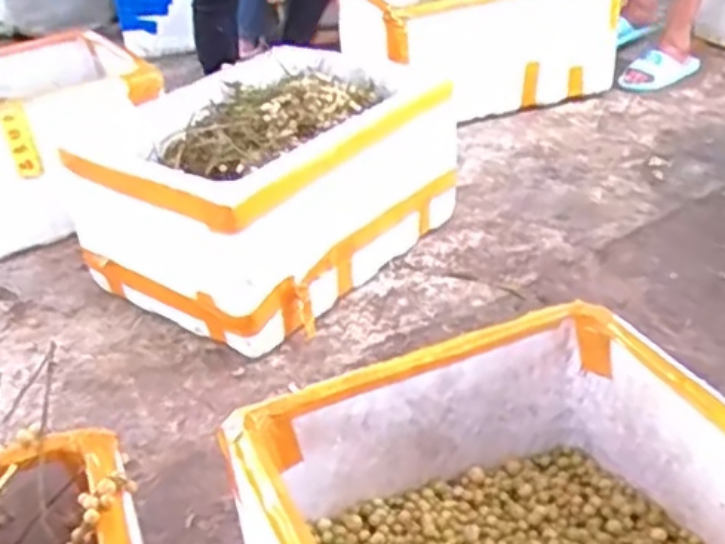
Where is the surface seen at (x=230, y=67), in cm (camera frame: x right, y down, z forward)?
(-23.8, -36.8, 154.3)

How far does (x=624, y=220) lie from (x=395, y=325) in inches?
20.28

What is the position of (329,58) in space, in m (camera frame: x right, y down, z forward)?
(-0.062, -0.400, 1.614)

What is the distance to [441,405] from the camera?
89.6cm

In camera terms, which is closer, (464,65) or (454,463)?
(454,463)

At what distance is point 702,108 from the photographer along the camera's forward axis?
1.917 metres

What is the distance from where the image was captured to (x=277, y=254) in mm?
1262

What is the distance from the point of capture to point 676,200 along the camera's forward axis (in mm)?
1630

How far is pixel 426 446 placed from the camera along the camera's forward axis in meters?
0.924

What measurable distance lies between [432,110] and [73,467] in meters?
0.892

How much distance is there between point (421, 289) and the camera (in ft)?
4.696

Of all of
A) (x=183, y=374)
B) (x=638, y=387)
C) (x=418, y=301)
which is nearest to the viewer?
(x=638, y=387)

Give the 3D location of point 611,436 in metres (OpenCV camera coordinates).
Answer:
(0.273, 0.181, 0.952)

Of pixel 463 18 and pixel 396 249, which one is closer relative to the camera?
pixel 396 249

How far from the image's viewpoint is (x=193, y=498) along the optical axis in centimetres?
107.1

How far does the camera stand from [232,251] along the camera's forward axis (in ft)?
3.992

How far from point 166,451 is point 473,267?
0.622 meters

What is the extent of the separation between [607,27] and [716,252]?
27.83 inches

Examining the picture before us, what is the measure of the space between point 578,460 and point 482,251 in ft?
1.925

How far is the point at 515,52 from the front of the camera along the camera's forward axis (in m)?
1.919

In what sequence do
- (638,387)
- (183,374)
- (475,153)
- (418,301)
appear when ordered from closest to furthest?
(638,387)
(183,374)
(418,301)
(475,153)

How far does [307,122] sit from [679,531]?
2.769ft

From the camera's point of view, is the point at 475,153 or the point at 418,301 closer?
the point at 418,301
